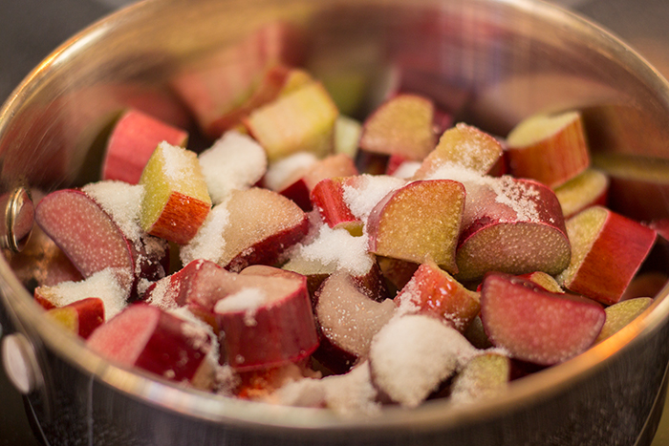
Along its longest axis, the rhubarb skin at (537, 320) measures 1.1 inches.
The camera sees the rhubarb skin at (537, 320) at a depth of 8.1 inches.
